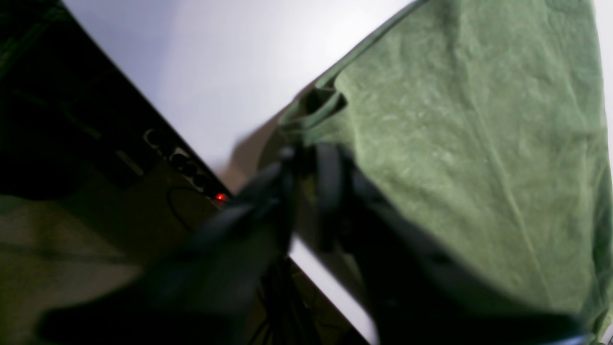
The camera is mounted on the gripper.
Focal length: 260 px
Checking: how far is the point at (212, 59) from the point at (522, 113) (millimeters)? Somewhere around 216 mm.
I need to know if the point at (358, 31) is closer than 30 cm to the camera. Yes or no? yes
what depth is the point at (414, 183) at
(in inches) The point at (414, 183) sits about 6.7 in away.
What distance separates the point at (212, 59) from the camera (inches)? It's about 5.2 in away.
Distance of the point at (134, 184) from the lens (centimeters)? It's roughly 80.2 cm from the lens.
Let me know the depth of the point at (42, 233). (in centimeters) 75.9 cm or so.
